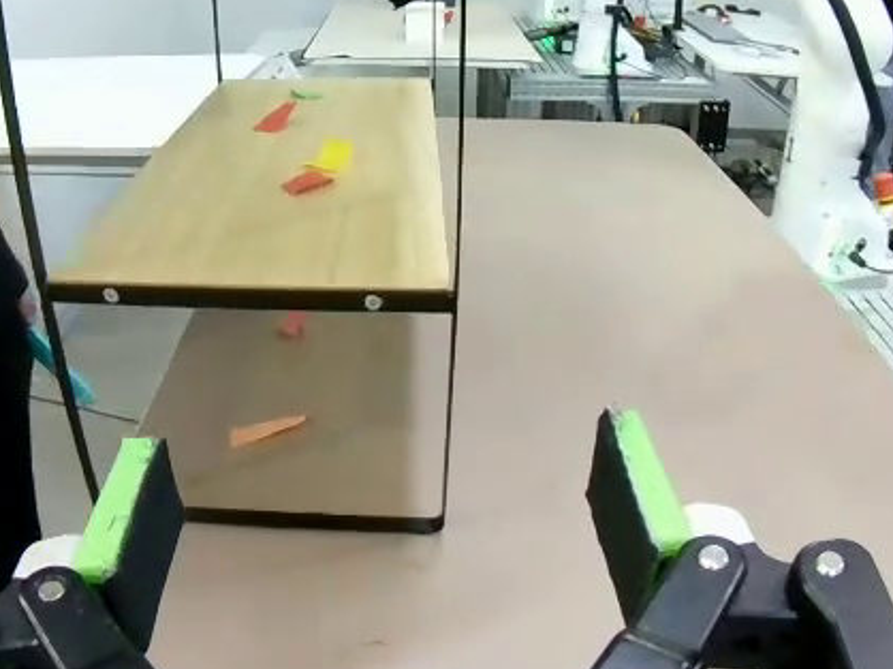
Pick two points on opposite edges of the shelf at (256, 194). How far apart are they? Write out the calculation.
Physical size ≈ 19.7 cm
Opposite edges: (118, 194), (441, 194)
Size in the image = 441 - 118 = 323 px
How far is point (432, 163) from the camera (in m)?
0.50
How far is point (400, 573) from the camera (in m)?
0.39
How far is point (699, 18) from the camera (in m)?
2.50
